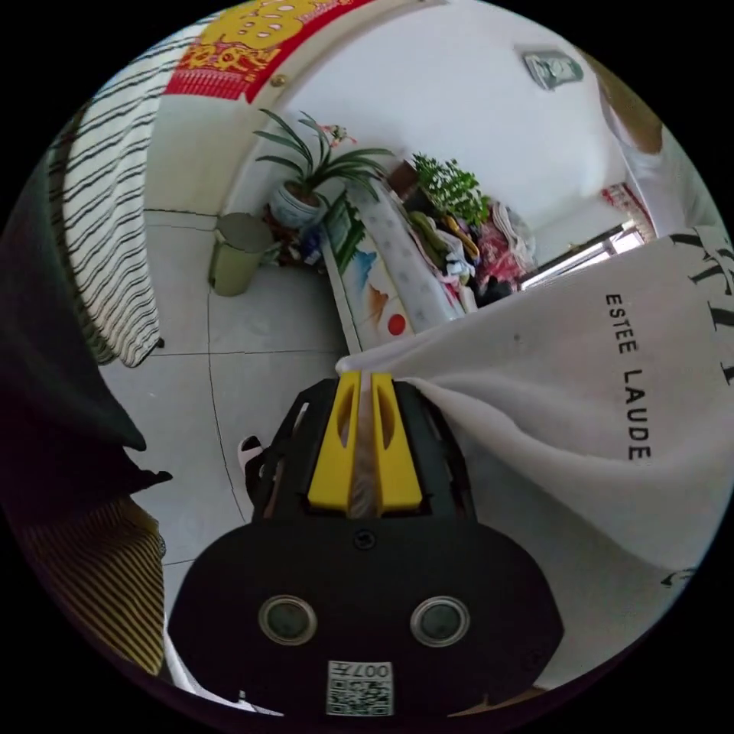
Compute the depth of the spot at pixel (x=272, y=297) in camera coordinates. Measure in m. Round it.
~1.31 m.

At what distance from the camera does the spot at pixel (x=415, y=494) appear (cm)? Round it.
~6 cm.

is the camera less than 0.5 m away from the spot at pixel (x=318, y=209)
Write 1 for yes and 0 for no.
0

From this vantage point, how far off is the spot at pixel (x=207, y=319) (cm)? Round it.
~100 cm.

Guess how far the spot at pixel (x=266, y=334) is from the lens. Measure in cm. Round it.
~121 cm.

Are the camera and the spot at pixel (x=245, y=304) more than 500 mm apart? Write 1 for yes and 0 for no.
1

